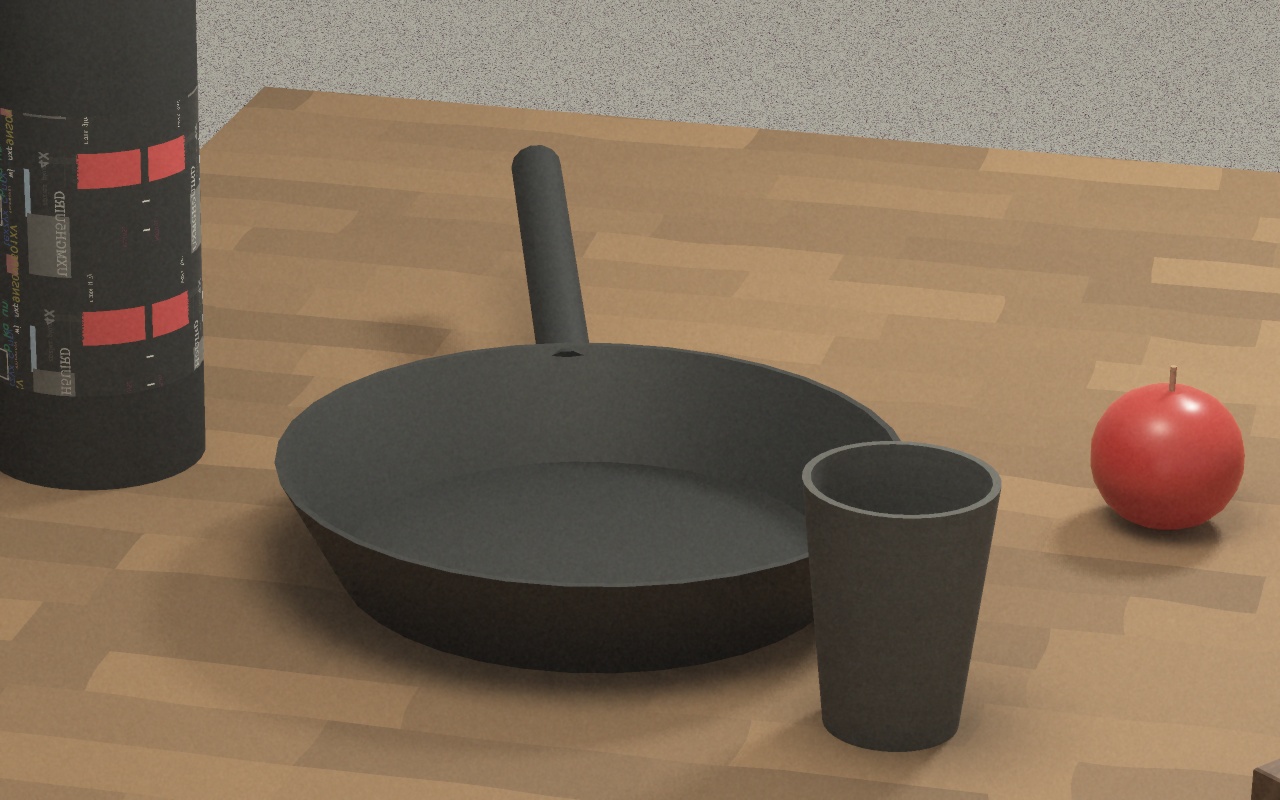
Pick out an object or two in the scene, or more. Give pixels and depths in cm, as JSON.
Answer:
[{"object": "pan", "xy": [570, 485], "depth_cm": 161.7}]

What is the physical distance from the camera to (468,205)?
1944 millimetres

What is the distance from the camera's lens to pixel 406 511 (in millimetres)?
1590

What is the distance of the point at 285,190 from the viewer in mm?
1959

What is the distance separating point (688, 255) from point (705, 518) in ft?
1.035

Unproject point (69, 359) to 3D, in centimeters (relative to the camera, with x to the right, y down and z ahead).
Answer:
(-22.3, -1.6, 159.3)

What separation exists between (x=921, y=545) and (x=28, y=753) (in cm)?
31.5

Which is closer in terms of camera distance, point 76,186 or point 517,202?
point 76,186

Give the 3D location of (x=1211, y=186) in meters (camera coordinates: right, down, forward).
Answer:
(0.280, -0.104, 1.991)

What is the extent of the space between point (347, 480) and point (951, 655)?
0.949 ft

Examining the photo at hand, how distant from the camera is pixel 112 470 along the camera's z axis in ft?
5.289

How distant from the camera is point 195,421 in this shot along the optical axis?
1635 mm

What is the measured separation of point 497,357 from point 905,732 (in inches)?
12.01

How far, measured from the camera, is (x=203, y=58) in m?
4.406

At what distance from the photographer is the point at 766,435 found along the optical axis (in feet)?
5.315

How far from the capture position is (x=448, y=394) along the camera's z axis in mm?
1629

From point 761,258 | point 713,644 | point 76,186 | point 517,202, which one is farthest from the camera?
point 761,258

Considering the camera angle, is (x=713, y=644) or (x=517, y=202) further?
(x=517, y=202)
